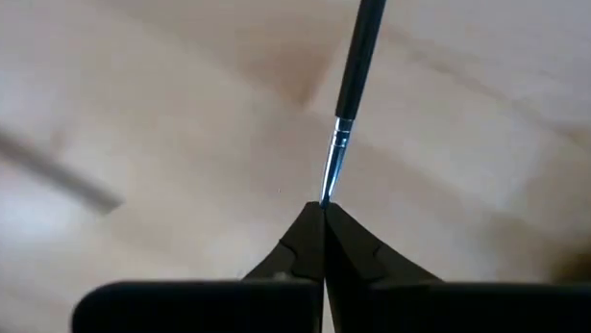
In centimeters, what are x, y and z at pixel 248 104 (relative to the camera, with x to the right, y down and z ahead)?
(-2.4, -3.1, 15.7)

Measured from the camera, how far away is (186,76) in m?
0.155

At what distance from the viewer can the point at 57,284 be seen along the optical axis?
0.243 meters

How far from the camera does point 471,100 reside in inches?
5.57

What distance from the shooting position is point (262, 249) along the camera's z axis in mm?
198

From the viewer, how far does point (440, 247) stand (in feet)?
0.585

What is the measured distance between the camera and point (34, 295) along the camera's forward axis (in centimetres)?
25.5

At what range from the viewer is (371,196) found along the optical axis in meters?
0.170

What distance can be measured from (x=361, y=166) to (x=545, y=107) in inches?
3.36

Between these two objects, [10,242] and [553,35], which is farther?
[10,242]

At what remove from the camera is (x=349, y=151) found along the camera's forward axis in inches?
6.33

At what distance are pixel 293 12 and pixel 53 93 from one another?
140 mm

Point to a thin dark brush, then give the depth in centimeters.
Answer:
(358, 64), 8.2 centimeters

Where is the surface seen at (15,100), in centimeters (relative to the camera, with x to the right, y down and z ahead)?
(-15.9, -3.7, 17.5)

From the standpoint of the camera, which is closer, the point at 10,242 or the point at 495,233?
the point at 495,233

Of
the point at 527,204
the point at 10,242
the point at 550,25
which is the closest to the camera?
the point at 550,25

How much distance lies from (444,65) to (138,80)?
0.148 metres

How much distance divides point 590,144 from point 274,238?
16.5 cm
